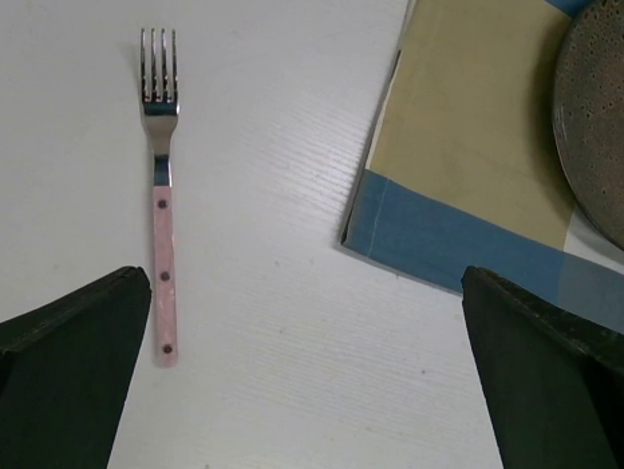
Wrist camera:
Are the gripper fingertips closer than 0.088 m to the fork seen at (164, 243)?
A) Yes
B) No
B
